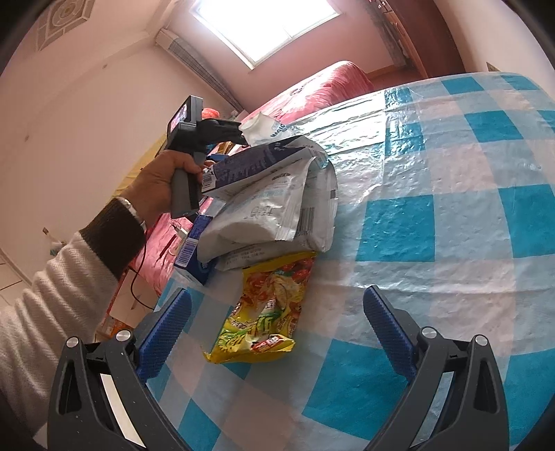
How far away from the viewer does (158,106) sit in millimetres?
2169

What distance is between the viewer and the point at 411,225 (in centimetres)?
12.9

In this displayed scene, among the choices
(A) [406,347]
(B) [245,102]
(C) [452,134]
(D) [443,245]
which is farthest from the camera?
(B) [245,102]

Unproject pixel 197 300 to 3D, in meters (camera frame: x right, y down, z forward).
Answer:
(-0.101, 0.088, 0.241)

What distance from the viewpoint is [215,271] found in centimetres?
25.2

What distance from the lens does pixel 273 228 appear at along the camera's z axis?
14.9 cm

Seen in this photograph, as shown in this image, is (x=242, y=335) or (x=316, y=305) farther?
(x=316, y=305)

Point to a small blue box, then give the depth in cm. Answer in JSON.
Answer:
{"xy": [193, 250], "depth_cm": 22.2}

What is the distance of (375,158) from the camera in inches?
7.47

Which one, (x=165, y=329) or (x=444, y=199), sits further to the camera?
(x=444, y=199)

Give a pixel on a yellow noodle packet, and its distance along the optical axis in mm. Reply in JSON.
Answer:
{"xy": [263, 308], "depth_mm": 139}

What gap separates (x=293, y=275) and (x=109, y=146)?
2.741 m

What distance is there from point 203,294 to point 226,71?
10.619 ft

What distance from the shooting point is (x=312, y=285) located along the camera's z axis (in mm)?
155

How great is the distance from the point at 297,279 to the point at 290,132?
0.165 metres

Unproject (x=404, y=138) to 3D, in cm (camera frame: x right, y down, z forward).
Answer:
(12.9, -9.4, 17.9)

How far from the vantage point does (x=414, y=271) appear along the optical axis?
0.111 meters

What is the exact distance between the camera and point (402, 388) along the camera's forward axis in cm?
7.5

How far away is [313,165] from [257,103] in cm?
312.5
